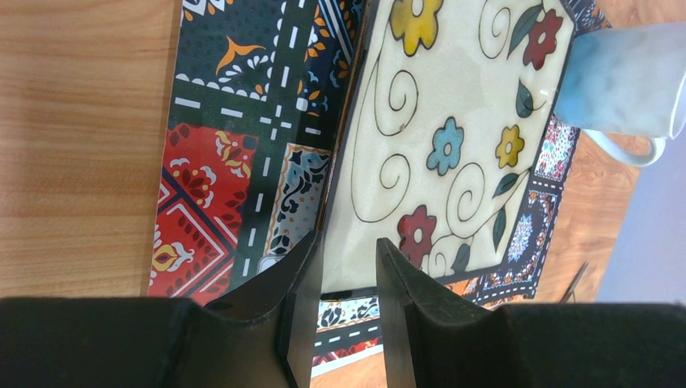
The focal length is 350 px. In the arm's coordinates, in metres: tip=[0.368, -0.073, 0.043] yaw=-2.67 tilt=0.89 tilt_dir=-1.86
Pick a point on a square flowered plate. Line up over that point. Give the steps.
Square flowered plate: at (463, 69)
Spot straight below the gripper: (306, 221)
Error right in the image ≈ 0.103 m
Error up in the image ≈ 0.077 m
Image right, in the arm's axes = (cos(yaw), sin(yaw)) = (cos(-2.67), sin(-2.67)) = (-0.891, -0.454)
Image up, in the arm's axes = (-sin(yaw), cos(yaw)) = (0.454, -0.891)
Move = error right · image right + error up · image up = 0.103 · (-0.891, -0.454) + 0.077 · (0.454, -0.891) = (-0.057, -0.115) m
New position = tip + move = (0.368, -0.073) + (-0.057, -0.115) = (0.311, -0.188) m
Length of the move = √((-0.057)² + (-0.115)²) = 0.128 m
Already lined up (within 0.02 m)? 0.128 ≥ 0.02, so no
